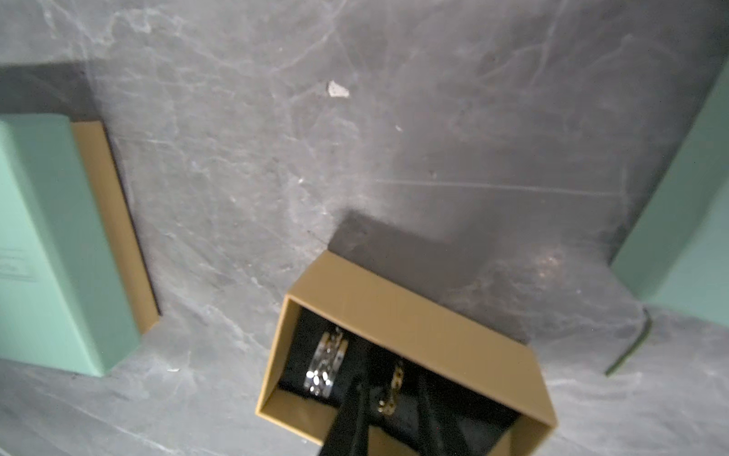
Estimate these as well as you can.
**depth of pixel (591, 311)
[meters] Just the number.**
0.091

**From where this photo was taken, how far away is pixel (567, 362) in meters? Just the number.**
0.099

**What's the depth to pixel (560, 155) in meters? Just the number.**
0.078

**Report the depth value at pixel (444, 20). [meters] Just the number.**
0.074

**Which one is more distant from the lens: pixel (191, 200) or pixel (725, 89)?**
pixel (191, 200)

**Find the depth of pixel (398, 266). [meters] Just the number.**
0.101

